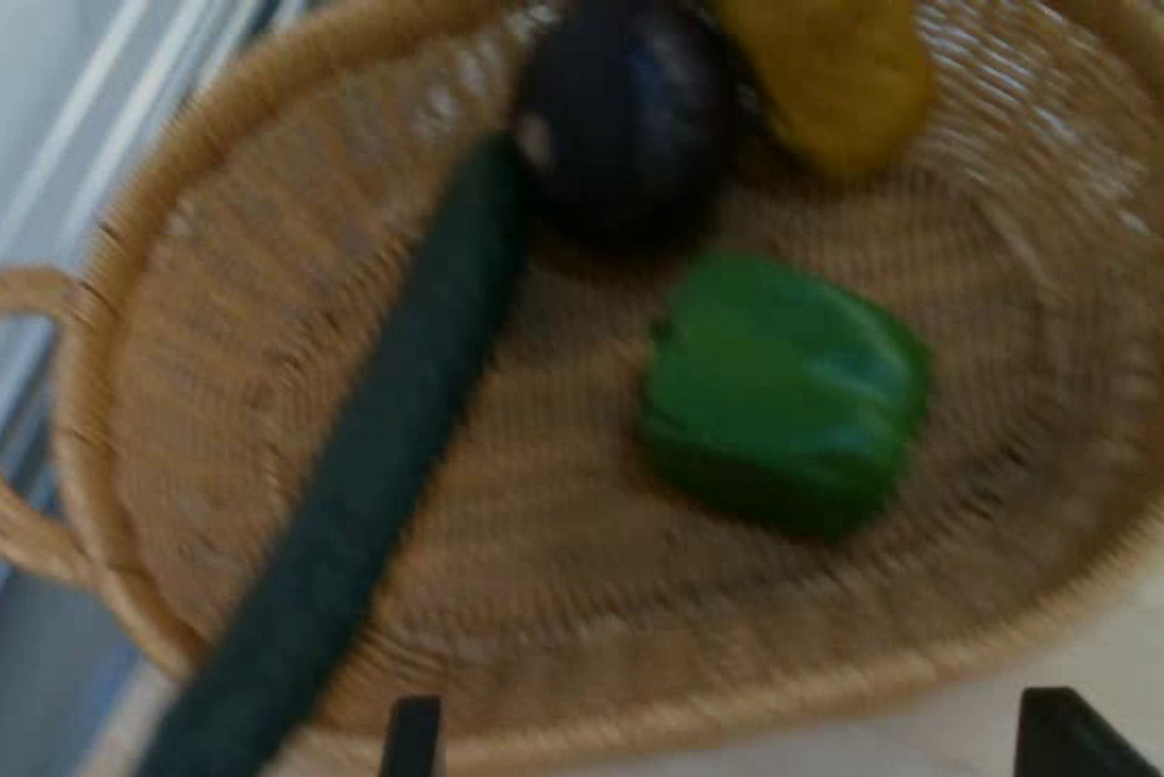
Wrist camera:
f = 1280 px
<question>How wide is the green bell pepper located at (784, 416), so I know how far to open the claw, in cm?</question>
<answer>7.6 cm</answer>
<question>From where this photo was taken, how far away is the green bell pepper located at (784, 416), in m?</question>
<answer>0.368 m</answer>
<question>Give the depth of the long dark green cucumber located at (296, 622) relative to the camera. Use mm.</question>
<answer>383 mm</answer>
